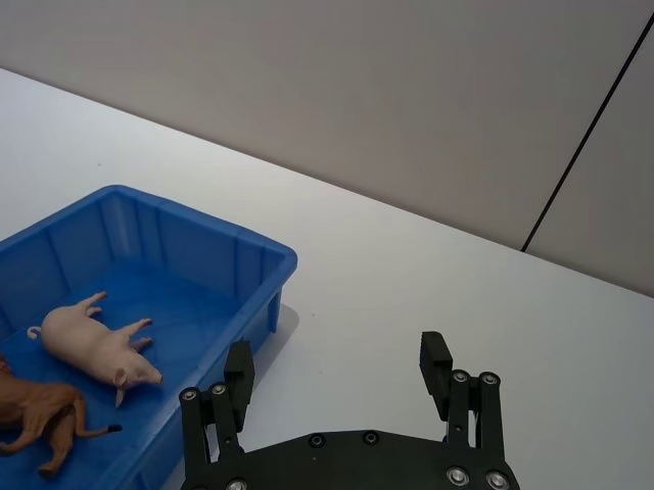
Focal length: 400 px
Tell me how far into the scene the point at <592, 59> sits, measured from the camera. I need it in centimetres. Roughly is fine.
35 centimetres.
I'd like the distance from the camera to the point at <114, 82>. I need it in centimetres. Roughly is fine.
Roughly 61 centimetres from the viewpoint.
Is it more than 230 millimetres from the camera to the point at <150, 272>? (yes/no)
yes
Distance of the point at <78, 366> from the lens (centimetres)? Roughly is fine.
26 centimetres, roughly.
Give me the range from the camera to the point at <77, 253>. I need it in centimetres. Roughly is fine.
Somewhere near 32 centimetres.
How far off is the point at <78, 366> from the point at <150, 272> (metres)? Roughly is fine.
Close to 0.11 metres.
